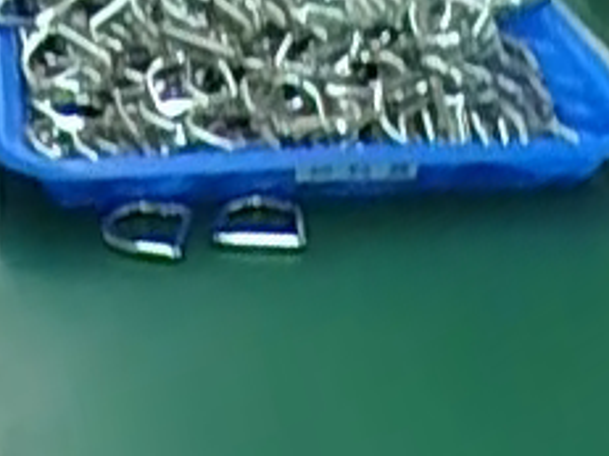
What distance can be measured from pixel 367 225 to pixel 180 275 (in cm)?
7.4

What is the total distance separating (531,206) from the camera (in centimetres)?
55.4

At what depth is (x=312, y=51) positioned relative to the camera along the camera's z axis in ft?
1.901

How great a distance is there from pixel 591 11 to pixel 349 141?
29.6 cm

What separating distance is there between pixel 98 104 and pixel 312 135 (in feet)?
0.273

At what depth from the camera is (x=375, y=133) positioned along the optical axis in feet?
1.828

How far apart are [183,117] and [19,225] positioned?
75mm

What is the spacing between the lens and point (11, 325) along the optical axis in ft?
1.556

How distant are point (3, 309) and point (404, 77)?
183 millimetres

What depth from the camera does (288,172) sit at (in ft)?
1.765

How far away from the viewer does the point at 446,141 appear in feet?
1.848

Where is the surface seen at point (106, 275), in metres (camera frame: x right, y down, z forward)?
(-0.067, 0.016, 0.506)

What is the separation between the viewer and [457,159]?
0.551 m

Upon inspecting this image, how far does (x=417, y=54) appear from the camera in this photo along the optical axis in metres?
0.591

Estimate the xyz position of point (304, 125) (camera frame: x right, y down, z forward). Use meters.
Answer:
(0.000, -0.039, 0.568)

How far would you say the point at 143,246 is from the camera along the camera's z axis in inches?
20.98

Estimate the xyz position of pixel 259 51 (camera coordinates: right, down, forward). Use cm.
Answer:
(-1.7, -6.8, 58.7)

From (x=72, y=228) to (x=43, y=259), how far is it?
0.024m
